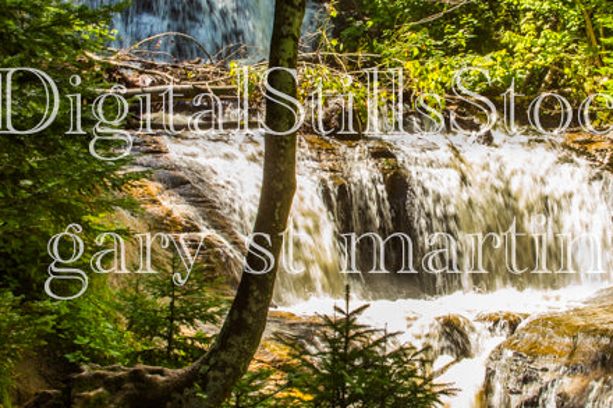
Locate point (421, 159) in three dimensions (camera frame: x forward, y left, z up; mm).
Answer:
(12276, -1939, 748)

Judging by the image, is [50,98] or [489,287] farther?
[489,287]

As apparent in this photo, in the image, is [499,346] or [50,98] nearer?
[50,98]

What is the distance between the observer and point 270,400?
444 cm

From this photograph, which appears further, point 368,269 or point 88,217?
point 368,269

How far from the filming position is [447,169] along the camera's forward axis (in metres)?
12.2

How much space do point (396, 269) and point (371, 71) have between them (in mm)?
3230

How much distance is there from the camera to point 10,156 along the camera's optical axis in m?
3.96

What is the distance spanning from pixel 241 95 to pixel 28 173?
345 inches

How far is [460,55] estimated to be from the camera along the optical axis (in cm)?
1506

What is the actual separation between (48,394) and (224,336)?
919 mm

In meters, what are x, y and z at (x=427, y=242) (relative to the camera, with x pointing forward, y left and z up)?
(11.88, -1.96, -0.62)

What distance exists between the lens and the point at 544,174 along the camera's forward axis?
12.3 m

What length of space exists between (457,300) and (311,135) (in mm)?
3591

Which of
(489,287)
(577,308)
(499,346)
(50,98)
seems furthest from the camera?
(489,287)

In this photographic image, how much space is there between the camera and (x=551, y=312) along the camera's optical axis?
981cm

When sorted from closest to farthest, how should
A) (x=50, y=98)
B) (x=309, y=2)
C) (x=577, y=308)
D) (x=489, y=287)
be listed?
(x=50, y=98)
(x=577, y=308)
(x=489, y=287)
(x=309, y=2)

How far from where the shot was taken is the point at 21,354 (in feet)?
14.8

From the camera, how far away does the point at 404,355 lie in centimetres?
423

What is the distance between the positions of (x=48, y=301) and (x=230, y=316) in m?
1.34

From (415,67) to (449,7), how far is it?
21.2ft

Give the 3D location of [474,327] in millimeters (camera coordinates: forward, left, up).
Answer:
(9136, -2097, -1534)

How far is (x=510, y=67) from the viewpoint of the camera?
14044mm
